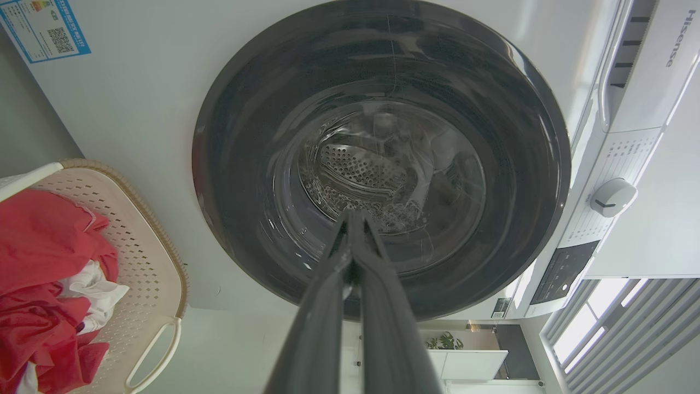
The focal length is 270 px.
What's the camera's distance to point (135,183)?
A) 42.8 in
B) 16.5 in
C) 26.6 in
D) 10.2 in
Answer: B
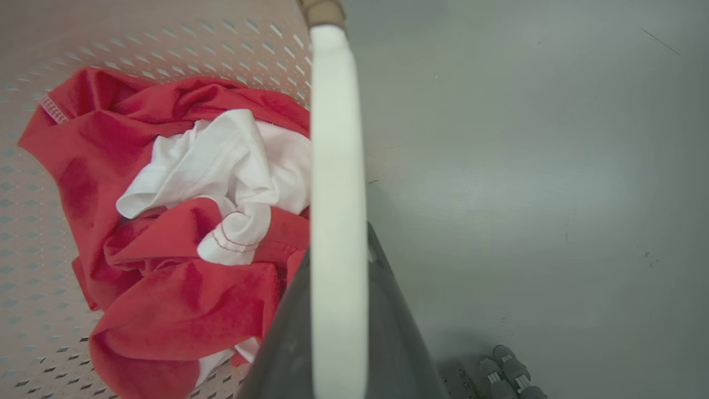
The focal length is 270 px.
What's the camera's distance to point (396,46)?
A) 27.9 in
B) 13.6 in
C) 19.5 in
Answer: B
